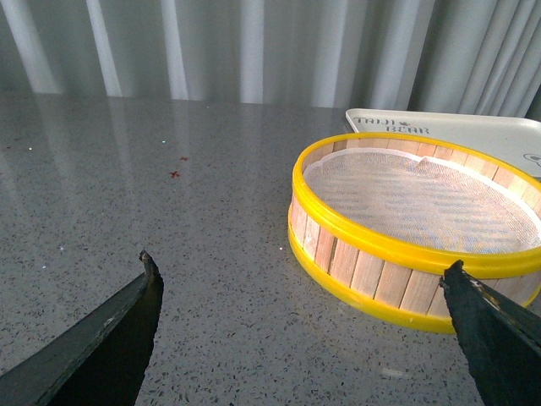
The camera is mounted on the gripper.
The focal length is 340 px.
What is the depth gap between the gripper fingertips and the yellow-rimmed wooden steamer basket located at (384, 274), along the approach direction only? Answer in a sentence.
In the pointing direction, the distance still to close between the jaws and the yellow-rimmed wooden steamer basket is 9.3 centimeters.
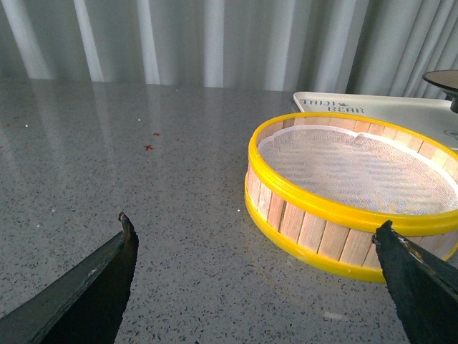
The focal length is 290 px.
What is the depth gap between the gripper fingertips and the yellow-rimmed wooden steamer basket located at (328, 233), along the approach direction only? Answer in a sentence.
In the pointing direction, the distance still to close between the jaws and the yellow-rimmed wooden steamer basket is 9.2 centimeters.
